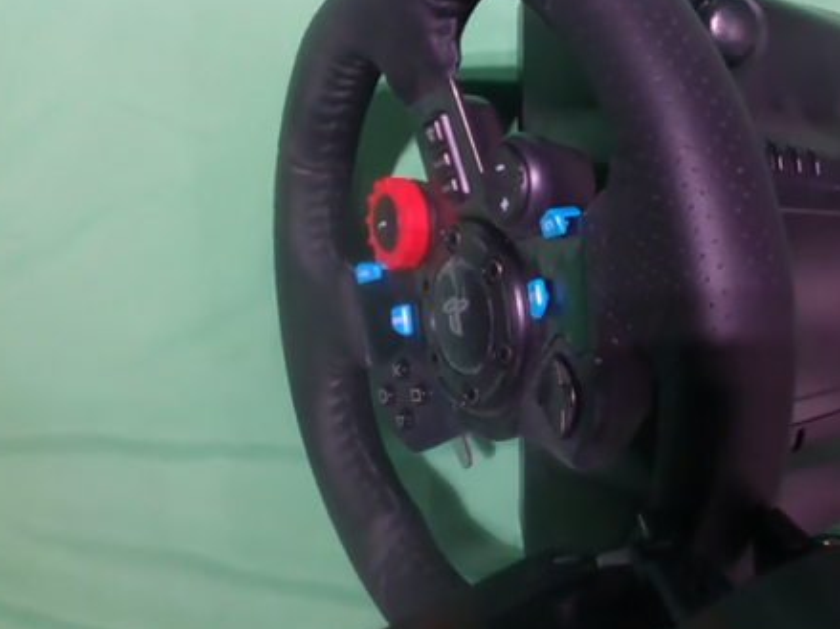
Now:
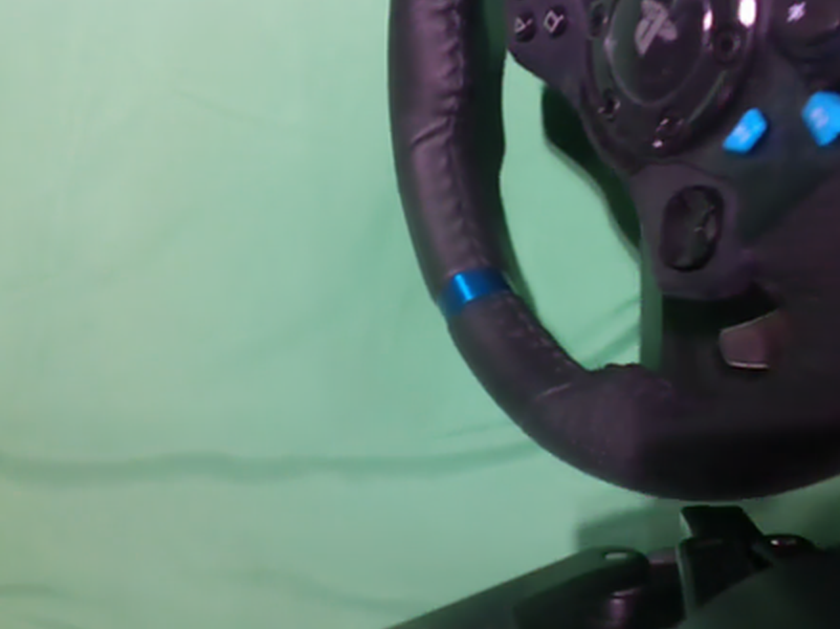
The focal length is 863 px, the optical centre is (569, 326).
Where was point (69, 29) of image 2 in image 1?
out of view
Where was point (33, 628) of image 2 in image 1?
out of view
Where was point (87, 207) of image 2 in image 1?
out of view
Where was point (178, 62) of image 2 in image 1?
[88, 60]
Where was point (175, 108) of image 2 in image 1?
[84, 104]
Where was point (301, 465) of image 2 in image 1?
[204, 450]
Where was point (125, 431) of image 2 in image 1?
[33, 412]
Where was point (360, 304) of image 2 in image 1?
[264, 303]
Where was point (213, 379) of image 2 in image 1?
[119, 367]
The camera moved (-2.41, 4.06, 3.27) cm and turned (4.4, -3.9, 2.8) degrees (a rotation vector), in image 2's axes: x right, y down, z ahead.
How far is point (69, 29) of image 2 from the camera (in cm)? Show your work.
In image 1: out of view, so can't triangulate
Estimated depth ≈ 41.7 cm
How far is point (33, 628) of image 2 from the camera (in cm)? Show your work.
In image 1: out of view, so can't triangulate
Estimated depth ≈ 44.3 cm
